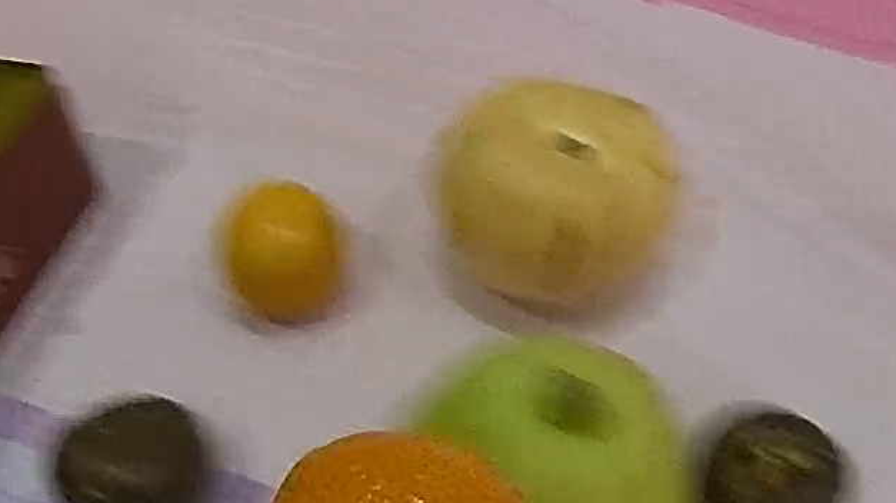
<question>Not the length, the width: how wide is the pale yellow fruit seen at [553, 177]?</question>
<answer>0.061 m</answer>
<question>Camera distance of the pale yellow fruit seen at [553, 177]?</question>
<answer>0.209 m</answer>
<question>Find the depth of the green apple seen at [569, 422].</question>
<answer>0.154 m</answer>
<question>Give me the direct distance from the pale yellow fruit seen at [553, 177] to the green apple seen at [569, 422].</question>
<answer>0.079 m</answer>
